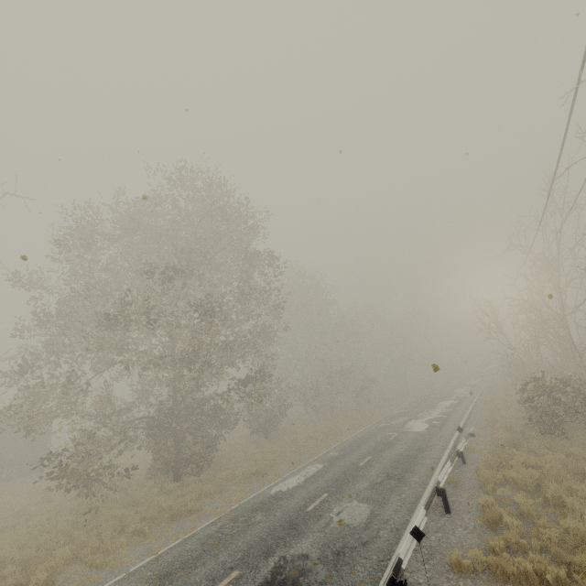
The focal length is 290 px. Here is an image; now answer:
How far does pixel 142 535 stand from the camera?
1128 centimetres

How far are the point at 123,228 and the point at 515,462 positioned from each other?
2148 centimetres

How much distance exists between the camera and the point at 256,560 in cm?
812

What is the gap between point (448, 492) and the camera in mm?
10984

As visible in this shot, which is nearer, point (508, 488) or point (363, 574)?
point (363, 574)

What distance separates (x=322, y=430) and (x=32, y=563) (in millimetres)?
19313

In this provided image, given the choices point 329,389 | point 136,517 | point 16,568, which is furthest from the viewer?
point 329,389

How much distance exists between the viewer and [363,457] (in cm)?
1595

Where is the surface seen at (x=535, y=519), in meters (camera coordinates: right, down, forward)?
(6.44, 6.02, 7.79)

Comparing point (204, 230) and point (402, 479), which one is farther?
point (204, 230)

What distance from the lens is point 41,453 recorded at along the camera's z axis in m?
25.1

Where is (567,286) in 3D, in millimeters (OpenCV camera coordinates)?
(18821, -471, 20109)

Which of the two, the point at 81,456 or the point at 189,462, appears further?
the point at 189,462

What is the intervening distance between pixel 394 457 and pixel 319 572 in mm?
9267

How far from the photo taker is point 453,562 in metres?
6.94

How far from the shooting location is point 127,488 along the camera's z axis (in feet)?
57.1

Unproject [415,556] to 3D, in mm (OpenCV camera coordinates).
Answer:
(3199, 6889, 7668)

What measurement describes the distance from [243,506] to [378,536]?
610 cm

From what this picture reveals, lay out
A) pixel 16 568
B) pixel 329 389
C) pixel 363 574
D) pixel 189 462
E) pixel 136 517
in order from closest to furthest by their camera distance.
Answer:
1. pixel 363 574
2. pixel 16 568
3. pixel 136 517
4. pixel 189 462
5. pixel 329 389

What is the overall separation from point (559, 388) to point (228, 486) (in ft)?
61.3

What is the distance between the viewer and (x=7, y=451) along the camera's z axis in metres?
23.5

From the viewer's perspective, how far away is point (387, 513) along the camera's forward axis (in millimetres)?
9742

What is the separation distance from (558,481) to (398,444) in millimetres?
8407
